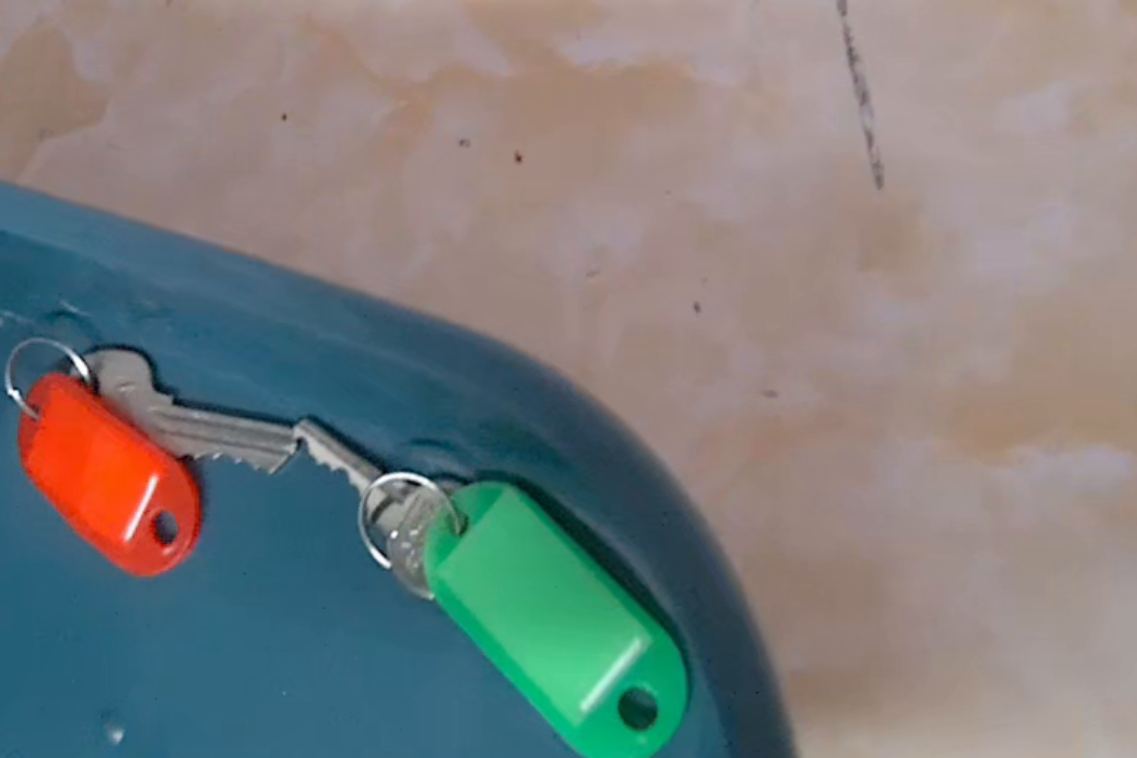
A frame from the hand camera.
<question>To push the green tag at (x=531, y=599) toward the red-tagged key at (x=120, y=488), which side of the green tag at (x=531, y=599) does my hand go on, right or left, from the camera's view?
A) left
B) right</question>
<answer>B</answer>
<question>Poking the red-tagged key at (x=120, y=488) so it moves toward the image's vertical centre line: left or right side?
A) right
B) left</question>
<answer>B</answer>
